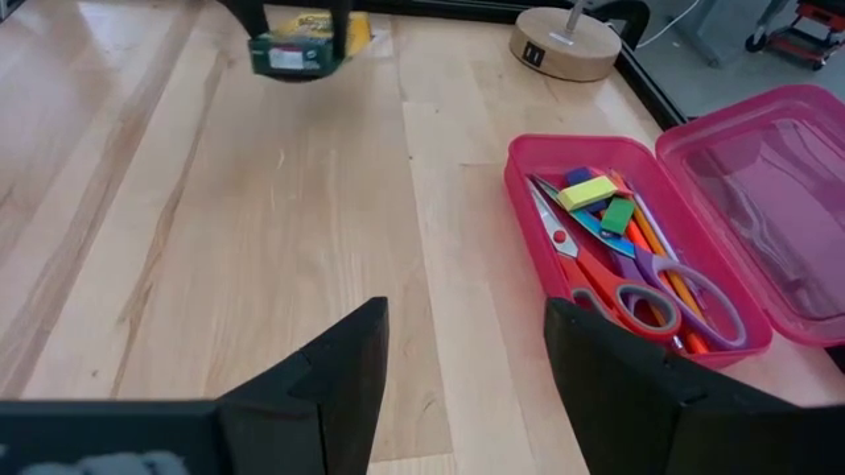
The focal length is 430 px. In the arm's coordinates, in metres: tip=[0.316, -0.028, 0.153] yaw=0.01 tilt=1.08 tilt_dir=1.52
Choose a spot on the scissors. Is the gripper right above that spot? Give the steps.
Scissors: pixel (634, 297)
Spot straight below the gripper: (409, 472)
Offset right in the picture ~ 0.159 m
Offset up in the picture ~ 0.114 m
Picture right, in the arm's axes = (cos(yaw), sin(yaw)) = (cos(0.01), sin(0.01)) = (1.000, 0.010)
Picture up, in the arm's axes = (-sin(yaw), cos(yaw)) = (-0.010, 1.000)
Move = offset right * picture right + offset up * picture up = 0.159 * (1.000, 0.010) + 0.114 * (-0.010, 1.000) = (0.158, 0.116) m
Target = tip + move = (0.316, -0.028) + (0.158, 0.116) = (0.474, 0.088) m
Length of the move = sqrt(0.158**2 + 0.116**2) = 0.196 m
Lined up (within 0.02 m)? 0.196 >= 0.02, so no
